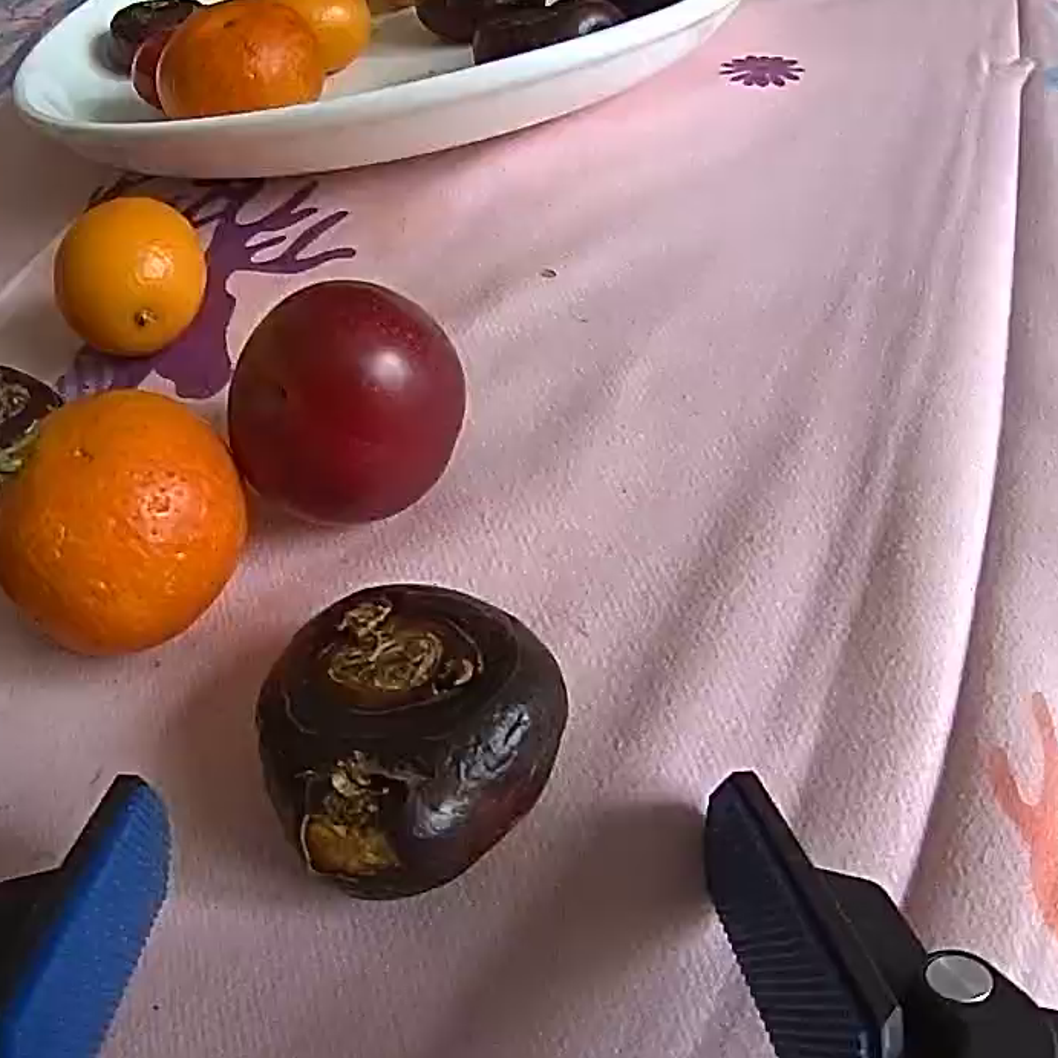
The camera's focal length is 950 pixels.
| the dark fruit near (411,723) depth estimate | 0.118 metres |
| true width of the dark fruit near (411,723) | 0.041 metres |
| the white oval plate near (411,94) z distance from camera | 0.193 metres |
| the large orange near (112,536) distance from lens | 0.136 metres |
